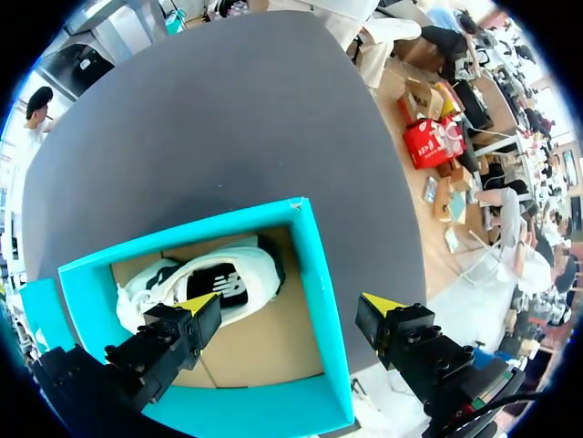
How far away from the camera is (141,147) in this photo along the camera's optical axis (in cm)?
26.7

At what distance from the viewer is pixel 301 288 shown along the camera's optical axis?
0.28 meters

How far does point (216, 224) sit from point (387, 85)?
5.809 ft

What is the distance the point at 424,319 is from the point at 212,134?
0.35 m

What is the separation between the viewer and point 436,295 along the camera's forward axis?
3.658 ft

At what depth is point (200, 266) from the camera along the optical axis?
18.0 centimetres

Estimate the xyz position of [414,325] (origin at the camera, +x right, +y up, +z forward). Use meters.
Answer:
(0.052, -0.043, 0.061)

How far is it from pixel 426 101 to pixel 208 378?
1684 mm

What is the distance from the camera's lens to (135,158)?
0.27 meters

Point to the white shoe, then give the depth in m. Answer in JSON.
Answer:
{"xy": [214, 283], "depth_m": 0.226}

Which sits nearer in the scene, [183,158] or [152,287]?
[152,287]

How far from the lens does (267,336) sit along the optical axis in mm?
268

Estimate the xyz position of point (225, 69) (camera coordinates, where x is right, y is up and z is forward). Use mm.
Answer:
(-135, 319, 291)

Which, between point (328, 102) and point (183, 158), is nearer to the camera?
point (183, 158)

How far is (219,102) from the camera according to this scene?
11.26 inches

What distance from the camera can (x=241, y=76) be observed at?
0.960ft

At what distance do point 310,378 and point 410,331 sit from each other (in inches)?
12.36

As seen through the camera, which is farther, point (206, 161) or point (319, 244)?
point (206, 161)
